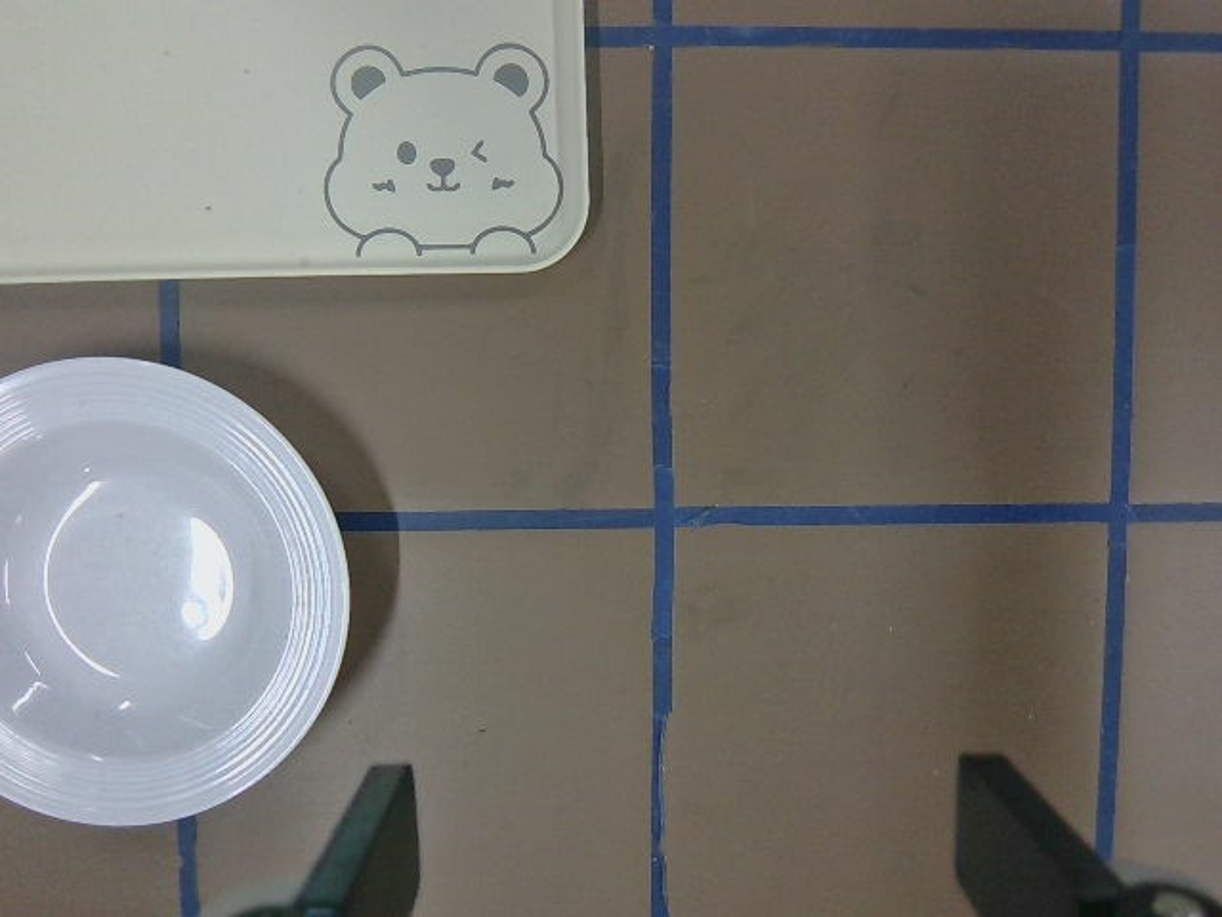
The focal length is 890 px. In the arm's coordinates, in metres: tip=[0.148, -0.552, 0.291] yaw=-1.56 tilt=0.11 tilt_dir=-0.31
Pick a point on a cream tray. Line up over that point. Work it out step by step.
Cream tray: at (191, 136)
Spot straight below the gripper: (620, 566)
Error right in the image ≈ -0.205 m
Error up in the image ≈ 0.220 m
Image right, in the arm's axes = (cos(yaw), sin(yaw)) = (cos(-1.56), sin(-1.56)) = (0.011, -1.000)
Image up, in the arm's axes = (-sin(yaw), cos(yaw)) = (1.000, 0.011)
Move = error right × image right + error up × image up = -0.205 × (0.011, -1.000) + 0.220 × (1.000, 0.011) = (0.218, 0.207) m
Goal = tip + move = (0.148, -0.552) + (0.218, 0.207) = (0.366, -0.345) m
Distance to move = √(0.218² + 0.207²) = 0.301 m
Lined up before the move (within 0.02 m)? 0.301 ≥ 0.02, so no
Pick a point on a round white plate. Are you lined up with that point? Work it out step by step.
Round white plate: at (153, 591)
Spot straight below the gripper: (620, 566)
Error right in the image ≈ -0.237 m
Error up in the image ≈ -0.004 m
Image right, in the arm's axes = (cos(yaw), sin(yaw)) = (cos(-1.56), sin(-1.56)) = (0.011, -1.000)
Image up, in the arm's axes = (-sin(yaw), cos(yaw)) = (1.000, 0.011)
Move = error right × image right + error up × image up = -0.237 × (0.011, -1.000) + (-0.004) × (1.000, 0.011) = (-0.007, 0.237) m
Goal = tip + move = (0.148, -0.552) + (-0.007, 0.237) = (0.141, -0.315) m
Distance to move = √((-0.007)² + 0.237²) = 0.237 m
Lined up (within 0.02 m)? 0.237 ≥ 0.02, so no
